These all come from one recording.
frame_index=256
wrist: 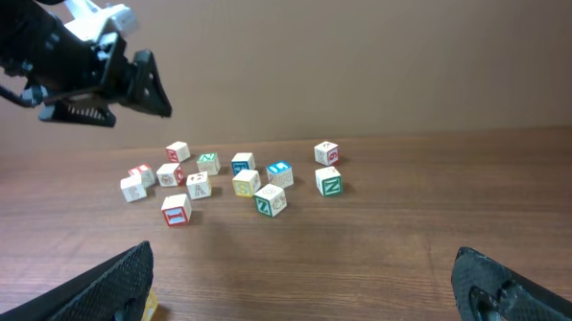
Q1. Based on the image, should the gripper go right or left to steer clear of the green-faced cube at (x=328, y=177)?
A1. left

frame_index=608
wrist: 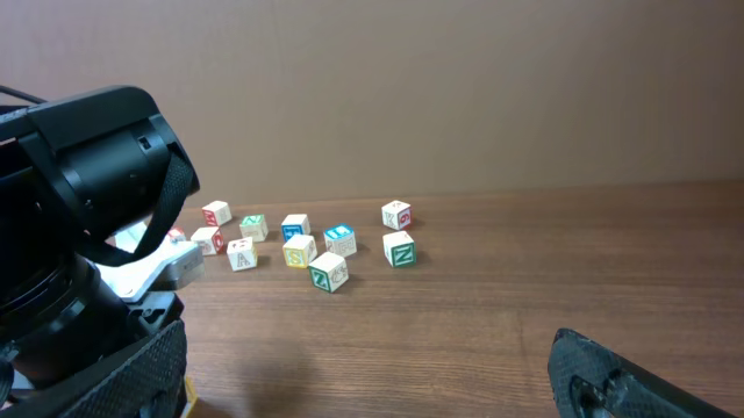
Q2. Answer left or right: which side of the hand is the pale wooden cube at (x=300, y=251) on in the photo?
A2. left

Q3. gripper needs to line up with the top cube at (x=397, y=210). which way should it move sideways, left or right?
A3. right

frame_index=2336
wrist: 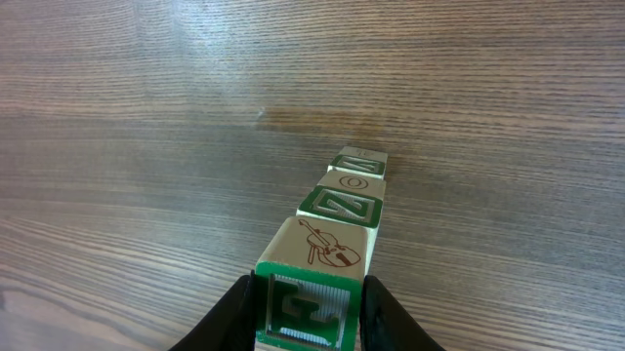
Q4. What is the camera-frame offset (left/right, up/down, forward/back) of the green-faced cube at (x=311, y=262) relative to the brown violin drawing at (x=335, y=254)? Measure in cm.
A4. left: 0.7; down: 0.1; back: 0.4

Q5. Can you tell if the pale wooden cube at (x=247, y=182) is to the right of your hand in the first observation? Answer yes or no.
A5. no

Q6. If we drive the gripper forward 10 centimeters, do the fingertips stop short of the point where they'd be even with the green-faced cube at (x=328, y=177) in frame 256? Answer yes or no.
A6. yes

